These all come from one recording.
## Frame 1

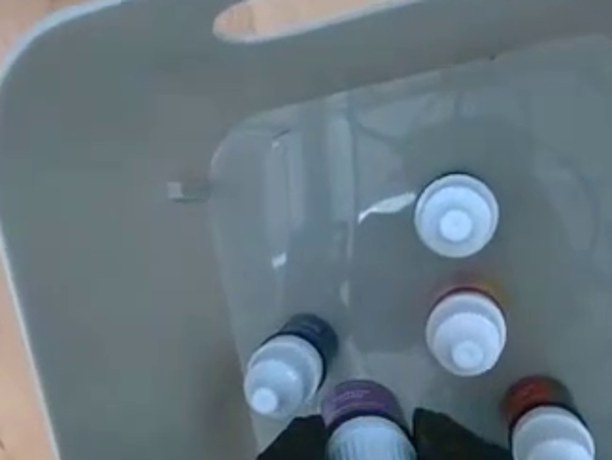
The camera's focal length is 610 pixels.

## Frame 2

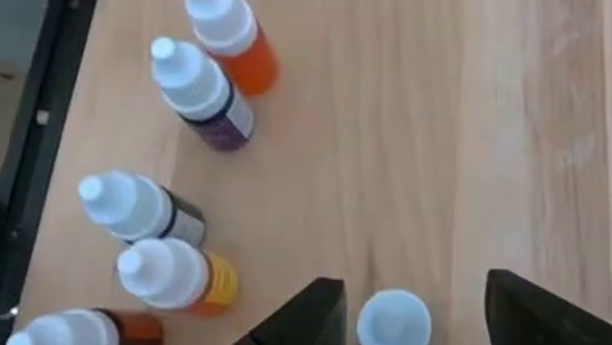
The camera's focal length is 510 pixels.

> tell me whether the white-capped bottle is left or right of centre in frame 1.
Right.
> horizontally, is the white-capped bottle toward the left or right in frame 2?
Left.
